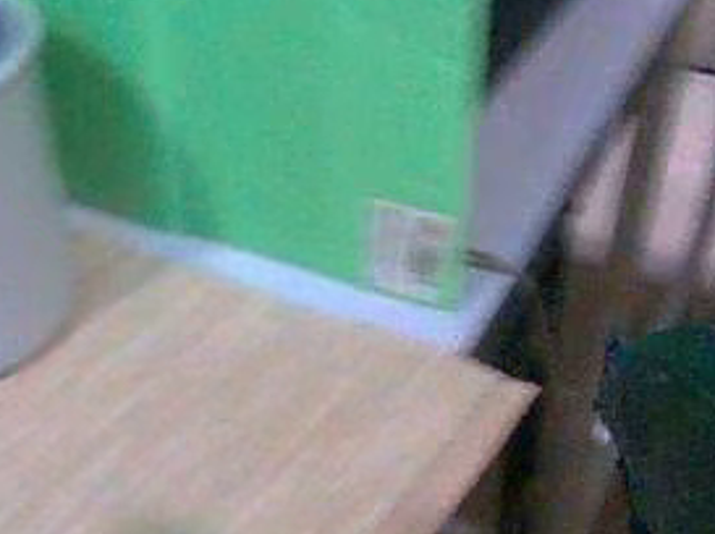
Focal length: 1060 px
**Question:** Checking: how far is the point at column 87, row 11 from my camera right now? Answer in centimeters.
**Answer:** ~25.9 centimeters.

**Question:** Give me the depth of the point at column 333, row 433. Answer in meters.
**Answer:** ~0.237 meters.

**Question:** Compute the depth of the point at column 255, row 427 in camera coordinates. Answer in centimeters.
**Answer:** ~23.7 centimeters.

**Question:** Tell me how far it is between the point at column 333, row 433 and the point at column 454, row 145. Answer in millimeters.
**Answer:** ~69 millimeters.

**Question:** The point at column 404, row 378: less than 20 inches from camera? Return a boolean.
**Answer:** True

